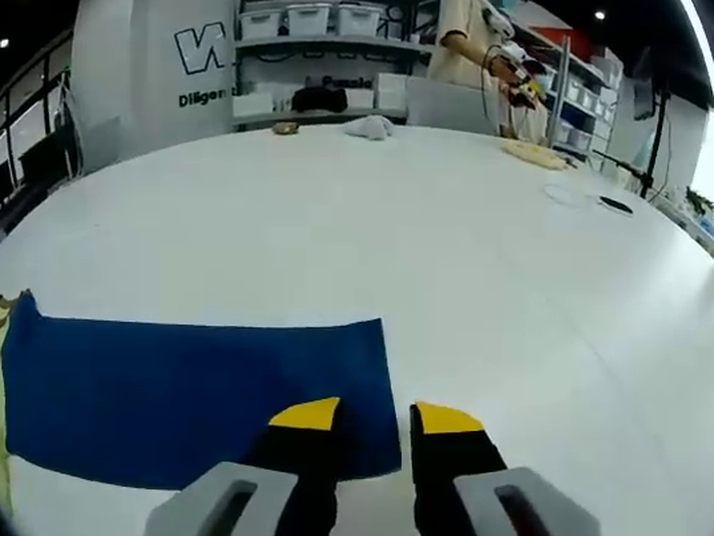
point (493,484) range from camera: 46 mm
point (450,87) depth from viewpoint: 882 mm
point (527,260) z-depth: 247 mm
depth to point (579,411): 117 mm
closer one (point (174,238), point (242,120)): point (174,238)
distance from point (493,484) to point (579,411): 133 mm
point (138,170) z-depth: 523 mm
